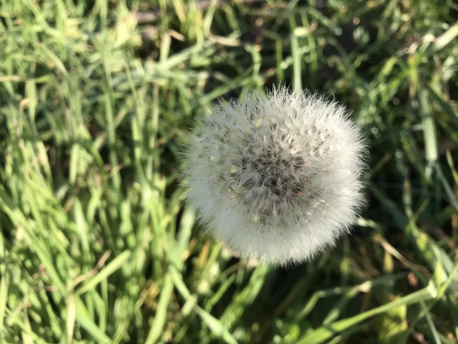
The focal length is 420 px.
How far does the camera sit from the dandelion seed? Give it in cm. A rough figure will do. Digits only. 10
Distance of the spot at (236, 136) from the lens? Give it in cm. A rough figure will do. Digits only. 10
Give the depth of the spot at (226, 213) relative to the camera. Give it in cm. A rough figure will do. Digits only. 11
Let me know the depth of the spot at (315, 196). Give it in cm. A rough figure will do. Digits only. 10
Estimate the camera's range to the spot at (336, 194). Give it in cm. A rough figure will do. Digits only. 11
